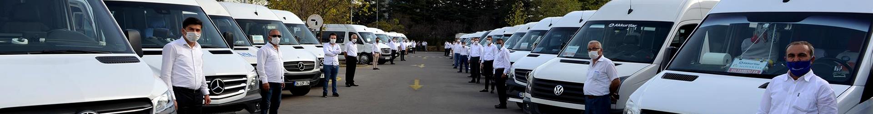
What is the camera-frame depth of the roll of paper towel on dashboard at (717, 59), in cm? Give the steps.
Edges: (700, 57), (730, 59)
True size parallel to the image plane ~ 22.3 cm
Apparent size = sqrt((730 - 700)**2 + (59 - 57)**2) = 30 px
Focal length ~ 980 px
Depth = focal length * true size / apparent size = 980 * 22.3 / 30 = 728.5 cm
